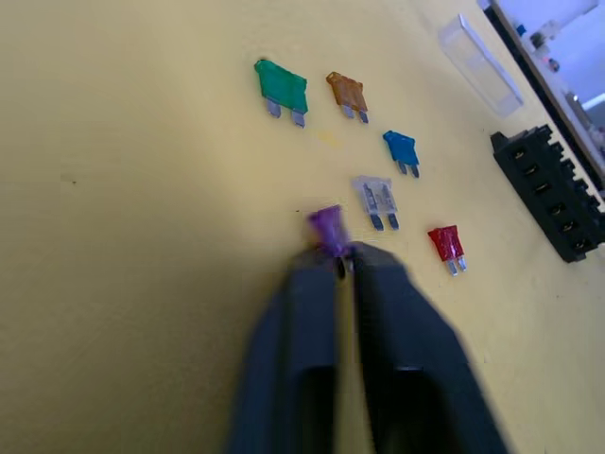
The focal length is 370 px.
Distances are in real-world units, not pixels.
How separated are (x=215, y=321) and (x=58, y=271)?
0.031 meters

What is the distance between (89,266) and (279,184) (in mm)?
55

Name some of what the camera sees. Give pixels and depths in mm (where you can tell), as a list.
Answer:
- purple fuse [328, 227]: 106 mm
- clear cover [479, 64]

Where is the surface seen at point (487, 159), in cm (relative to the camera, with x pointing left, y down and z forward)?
(-13.0, -4.4, 26.2)

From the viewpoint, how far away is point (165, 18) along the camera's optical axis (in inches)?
4.35

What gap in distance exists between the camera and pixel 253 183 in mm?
103

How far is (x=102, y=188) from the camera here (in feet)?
0.252

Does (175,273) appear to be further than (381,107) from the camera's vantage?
No

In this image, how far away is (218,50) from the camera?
4.70 inches

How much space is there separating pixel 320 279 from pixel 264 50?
96 mm

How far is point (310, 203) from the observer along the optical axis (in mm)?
114

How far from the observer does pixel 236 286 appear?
0.280 feet

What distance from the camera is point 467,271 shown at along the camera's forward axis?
0.533ft

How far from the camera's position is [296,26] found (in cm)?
16.2

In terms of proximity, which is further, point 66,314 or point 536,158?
point 536,158

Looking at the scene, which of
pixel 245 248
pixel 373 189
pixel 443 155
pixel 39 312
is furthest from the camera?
pixel 443 155

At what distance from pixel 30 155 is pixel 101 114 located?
0.018 metres

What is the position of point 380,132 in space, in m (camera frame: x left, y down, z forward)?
(-0.035, -0.041, 0.171)
